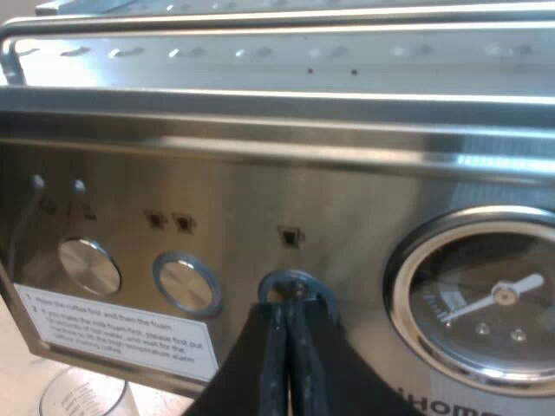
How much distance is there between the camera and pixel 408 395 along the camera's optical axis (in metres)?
0.12

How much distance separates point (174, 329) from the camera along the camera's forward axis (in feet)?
0.47

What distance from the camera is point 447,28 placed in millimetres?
111

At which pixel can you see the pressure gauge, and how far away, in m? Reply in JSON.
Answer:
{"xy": [486, 303], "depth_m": 0.108}

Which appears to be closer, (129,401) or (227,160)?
(227,160)

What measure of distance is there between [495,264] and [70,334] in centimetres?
12.8

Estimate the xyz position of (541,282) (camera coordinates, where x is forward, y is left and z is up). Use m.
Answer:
(0.100, -0.048, -0.012)

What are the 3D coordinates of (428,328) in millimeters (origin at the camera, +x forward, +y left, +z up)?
(113, -30, -24)

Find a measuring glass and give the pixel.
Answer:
(82, 399)

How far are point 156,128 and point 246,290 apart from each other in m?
0.04

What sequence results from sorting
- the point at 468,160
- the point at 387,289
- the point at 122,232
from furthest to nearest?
the point at 122,232 > the point at 387,289 > the point at 468,160

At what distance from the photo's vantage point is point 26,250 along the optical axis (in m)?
0.15

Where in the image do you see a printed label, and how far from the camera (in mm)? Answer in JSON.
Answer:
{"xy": [113, 338], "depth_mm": 158}

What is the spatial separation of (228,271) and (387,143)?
51mm

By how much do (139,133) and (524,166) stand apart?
75 mm

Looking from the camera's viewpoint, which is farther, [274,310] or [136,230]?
[136,230]

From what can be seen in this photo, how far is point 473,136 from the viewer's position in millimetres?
88

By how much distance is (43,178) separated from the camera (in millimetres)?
130

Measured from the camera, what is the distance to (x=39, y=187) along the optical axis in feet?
0.44

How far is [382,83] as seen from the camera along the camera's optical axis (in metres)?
0.10

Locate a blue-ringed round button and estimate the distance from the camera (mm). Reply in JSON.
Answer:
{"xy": [297, 286], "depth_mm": 119}
